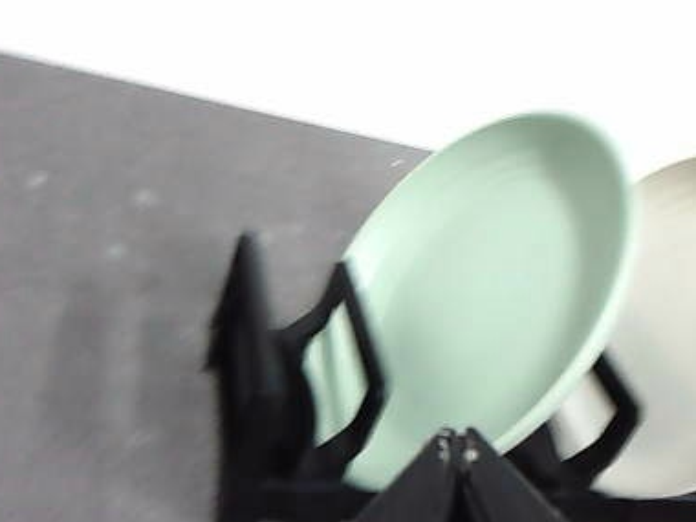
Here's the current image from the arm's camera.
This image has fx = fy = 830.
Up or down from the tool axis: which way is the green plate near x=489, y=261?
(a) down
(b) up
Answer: a
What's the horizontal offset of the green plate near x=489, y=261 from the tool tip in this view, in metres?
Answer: Right 0.016 metres.
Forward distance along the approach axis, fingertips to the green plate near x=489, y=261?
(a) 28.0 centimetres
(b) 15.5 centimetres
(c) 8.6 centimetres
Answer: a
